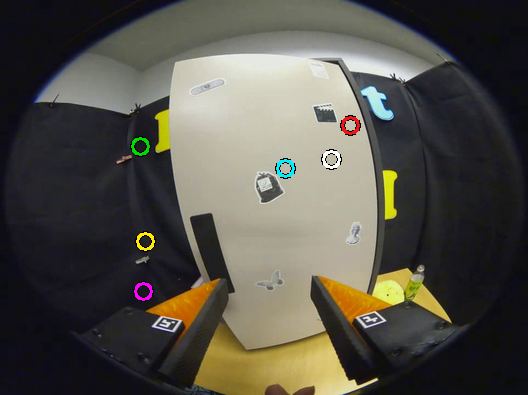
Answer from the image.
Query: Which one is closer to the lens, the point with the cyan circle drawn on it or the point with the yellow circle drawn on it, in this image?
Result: the point with the cyan circle drawn on it
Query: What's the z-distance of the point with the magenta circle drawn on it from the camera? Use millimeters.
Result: 761 mm
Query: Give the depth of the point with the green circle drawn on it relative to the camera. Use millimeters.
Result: 868 mm
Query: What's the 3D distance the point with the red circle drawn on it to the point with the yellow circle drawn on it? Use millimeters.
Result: 1135 mm
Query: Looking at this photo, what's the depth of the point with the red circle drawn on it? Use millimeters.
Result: 269 mm
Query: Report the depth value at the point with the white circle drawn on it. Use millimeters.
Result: 274 mm
